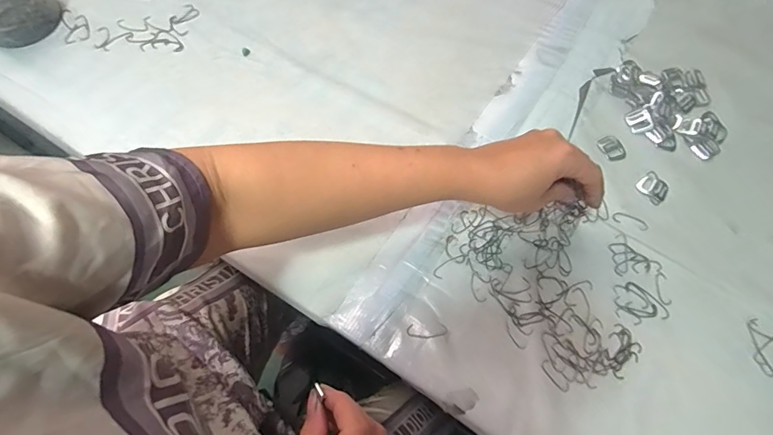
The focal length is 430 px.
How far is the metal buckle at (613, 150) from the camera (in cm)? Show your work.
Edge pixels: (602, 137), (622, 159)
True span ≈ 3.6 cm
Span in the image = √((622 - 602)² + (159 - 137)²) = 30 px
Depth = focal length · true span / span in the image = 430 · 3.6 / 30 = 51.6 cm
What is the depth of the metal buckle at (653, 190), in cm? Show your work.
Edge pixels: (641, 178), (664, 200)
True span ≈ 3.7 cm
Span in the image = √((664 - 641)² + (200 - 178)²) = 32 px
Depth = focal length · true span / span in the image = 430 · 3.7 / 32 = 49.7 cm
